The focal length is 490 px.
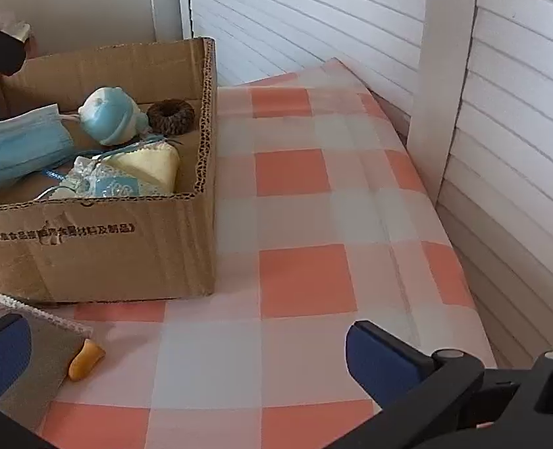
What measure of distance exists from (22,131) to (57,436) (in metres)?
0.225

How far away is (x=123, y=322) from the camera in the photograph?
0.266 meters

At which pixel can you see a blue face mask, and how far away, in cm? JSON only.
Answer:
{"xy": [16, 149], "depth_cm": 32.0}

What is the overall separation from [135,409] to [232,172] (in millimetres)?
201

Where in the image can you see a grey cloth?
[36, 369]

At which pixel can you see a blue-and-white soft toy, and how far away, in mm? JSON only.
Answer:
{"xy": [110, 116], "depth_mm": 348}

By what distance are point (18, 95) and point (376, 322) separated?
0.381 m

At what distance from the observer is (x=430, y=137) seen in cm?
39.1

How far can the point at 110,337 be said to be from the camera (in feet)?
0.846

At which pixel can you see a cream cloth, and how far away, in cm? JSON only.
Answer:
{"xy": [151, 165], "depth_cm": 31.4}

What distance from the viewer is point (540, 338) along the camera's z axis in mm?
336

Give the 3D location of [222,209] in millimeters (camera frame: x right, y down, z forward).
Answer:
(-38, -10, 339)

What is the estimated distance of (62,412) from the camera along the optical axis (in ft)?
0.723

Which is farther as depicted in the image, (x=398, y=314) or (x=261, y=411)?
(x=398, y=314)

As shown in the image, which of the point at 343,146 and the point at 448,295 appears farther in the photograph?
the point at 343,146

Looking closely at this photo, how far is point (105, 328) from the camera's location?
0.261 metres

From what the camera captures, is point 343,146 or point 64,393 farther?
point 343,146

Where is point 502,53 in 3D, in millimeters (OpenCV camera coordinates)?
(159, -113, 298)

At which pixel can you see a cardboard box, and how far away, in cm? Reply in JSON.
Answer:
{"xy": [49, 257], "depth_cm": 24.1}

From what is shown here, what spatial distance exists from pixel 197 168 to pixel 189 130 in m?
0.156

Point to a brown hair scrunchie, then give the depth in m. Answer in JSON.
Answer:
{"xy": [171, 118], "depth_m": 0.380}

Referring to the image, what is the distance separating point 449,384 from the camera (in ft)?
0.294

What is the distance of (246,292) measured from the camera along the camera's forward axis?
0.284 m
